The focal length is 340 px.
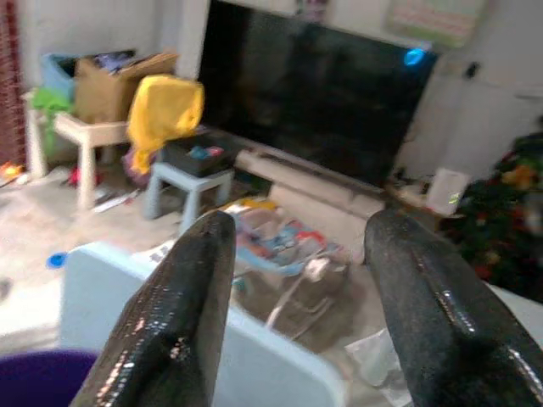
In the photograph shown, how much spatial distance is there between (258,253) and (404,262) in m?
1.108

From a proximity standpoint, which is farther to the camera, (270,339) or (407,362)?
(270,339)

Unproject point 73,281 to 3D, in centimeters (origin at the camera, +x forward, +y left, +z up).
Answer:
(41.7, 24.0, -10.0)

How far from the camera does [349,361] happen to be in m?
1.095

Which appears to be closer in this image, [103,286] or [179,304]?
[179,304]

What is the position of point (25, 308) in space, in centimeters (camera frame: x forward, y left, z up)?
(98.2, 70.1, -31.2)

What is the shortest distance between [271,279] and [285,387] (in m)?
0.639

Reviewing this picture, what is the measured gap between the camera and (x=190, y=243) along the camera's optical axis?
74 mm

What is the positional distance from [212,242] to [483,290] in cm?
5.4

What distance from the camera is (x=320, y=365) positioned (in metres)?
0.343

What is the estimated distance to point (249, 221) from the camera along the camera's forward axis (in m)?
1.230

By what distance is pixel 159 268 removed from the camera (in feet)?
0.226

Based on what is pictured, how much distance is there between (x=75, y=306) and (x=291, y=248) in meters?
0.942

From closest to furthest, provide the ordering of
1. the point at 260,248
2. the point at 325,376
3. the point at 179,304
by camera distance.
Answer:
the point at 179,304 < the point at 325,376 < the point at 260,248

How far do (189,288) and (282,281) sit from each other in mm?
933

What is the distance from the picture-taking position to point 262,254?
3.875 feet

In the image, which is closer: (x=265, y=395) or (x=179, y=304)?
(x=179, y=304)

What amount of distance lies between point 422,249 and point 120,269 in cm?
38.4

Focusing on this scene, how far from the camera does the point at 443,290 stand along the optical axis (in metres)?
0.063

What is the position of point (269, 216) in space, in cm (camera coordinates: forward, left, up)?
(134.1, 0.4, -6.6)

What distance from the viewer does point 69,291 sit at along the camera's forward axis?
42.1 cm

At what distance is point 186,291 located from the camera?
62 millimetres

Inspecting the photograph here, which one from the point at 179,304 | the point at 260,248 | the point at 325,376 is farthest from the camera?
the point at 260,248
